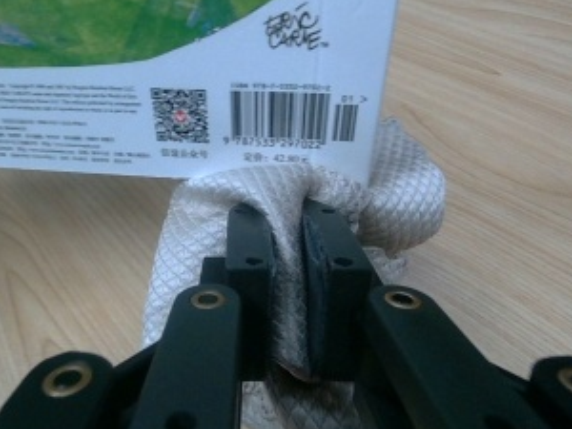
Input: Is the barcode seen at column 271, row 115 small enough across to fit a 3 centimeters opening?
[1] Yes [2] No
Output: 1
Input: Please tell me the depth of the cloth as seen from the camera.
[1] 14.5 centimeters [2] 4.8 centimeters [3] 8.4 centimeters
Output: 3
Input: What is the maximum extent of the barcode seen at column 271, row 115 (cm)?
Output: 2.3 centimeters
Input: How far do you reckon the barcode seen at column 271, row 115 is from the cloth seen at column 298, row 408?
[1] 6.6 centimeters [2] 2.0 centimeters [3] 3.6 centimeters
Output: 1
